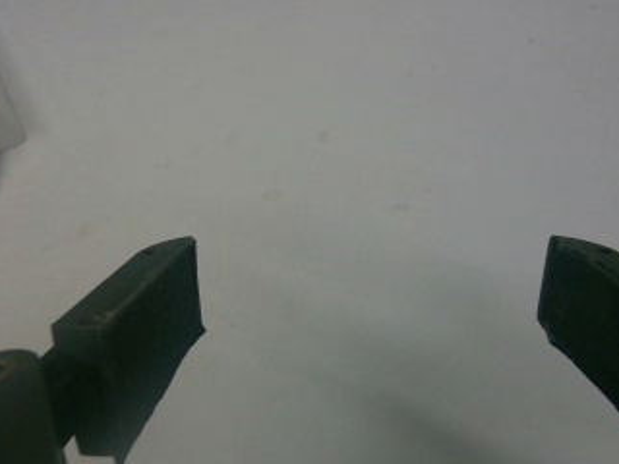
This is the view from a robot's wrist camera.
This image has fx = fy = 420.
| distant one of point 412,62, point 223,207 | Point 412,62 |
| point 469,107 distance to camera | 0.21 meters |
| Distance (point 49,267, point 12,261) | 0.02 meters |
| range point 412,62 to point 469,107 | 0.05 meters |
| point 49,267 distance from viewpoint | 0.19 meters |
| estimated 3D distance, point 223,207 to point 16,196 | 0.11 meters |
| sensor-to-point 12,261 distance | 0.19 meters |
